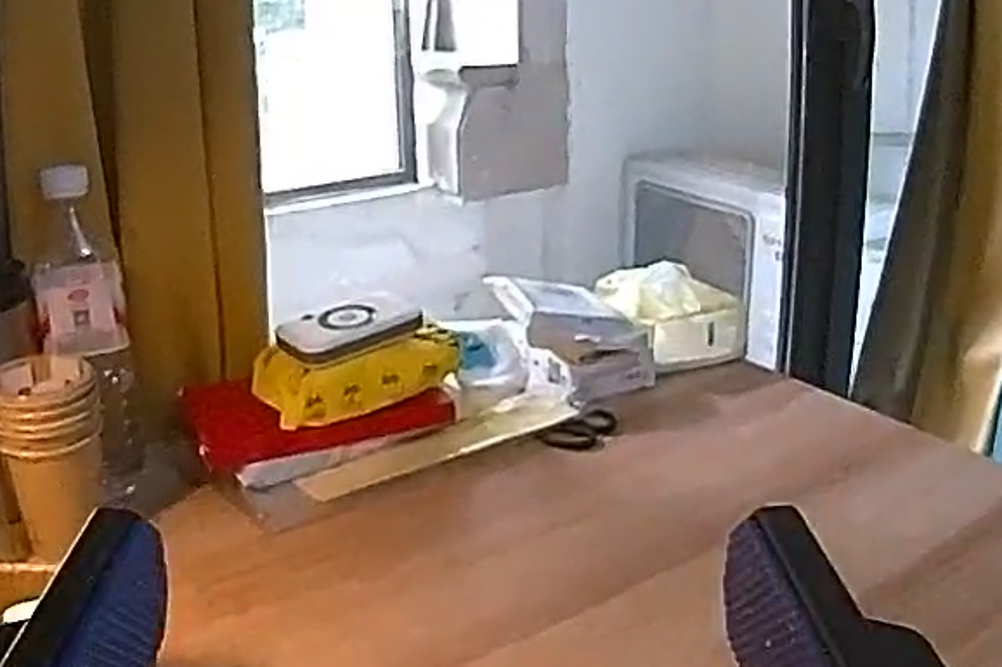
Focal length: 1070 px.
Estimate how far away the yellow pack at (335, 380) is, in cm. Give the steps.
True size ≈ 14.5 cm
Endpoints: (252, 388), (456, 369)
Apparent size = √((456 - 252)² + (388 - 369)²) = 205 px
Depth = focal length × true size / apparent size = 1070 × 14.5 / 205 = 75.7 cm
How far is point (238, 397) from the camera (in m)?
0.763
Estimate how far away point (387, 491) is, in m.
0.703
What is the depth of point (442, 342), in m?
0.764
